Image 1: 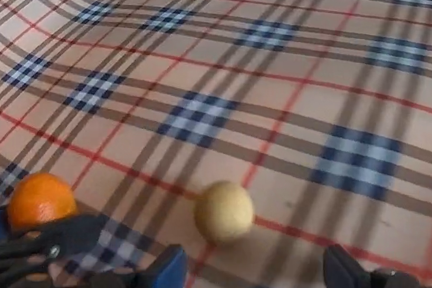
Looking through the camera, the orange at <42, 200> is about 17.2 cm away.
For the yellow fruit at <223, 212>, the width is 2.8 cm.
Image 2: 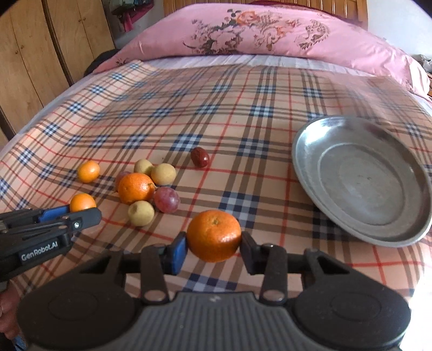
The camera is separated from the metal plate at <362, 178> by 20.9 cm.
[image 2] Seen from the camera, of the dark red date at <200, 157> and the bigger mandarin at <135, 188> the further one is the dark red date.
